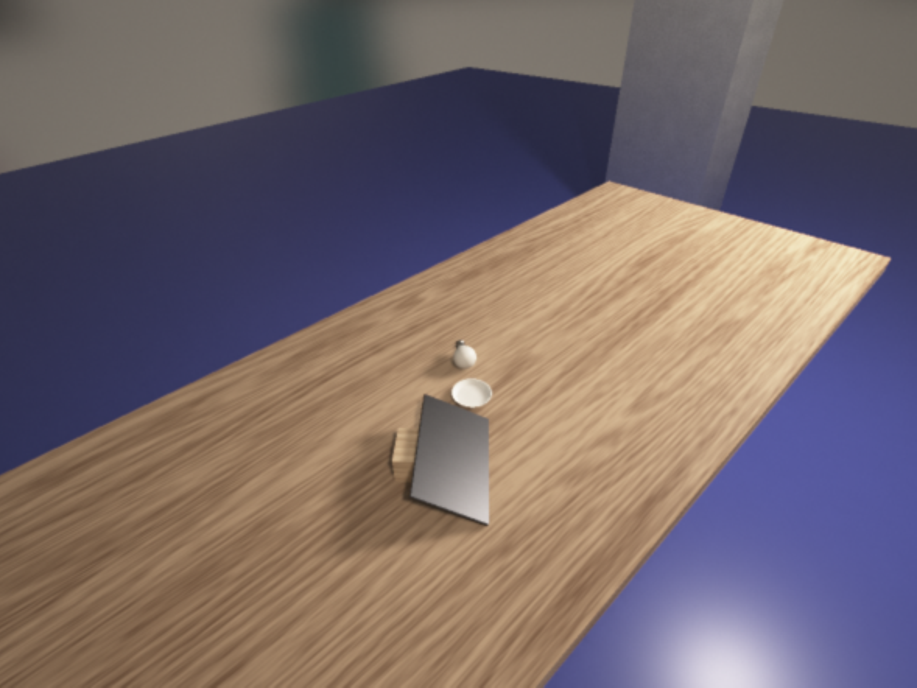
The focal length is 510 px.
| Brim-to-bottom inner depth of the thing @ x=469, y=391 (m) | 0.006 meters |
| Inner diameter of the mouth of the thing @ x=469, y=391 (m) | 0.048 meters |
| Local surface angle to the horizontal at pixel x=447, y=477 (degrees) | 27° |
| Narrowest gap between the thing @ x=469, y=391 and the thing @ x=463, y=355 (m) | 0.021 meters |
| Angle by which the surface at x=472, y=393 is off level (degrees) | 2° |
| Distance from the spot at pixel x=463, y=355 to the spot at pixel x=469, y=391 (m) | 0.050 meters |
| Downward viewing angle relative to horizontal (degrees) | 39° |
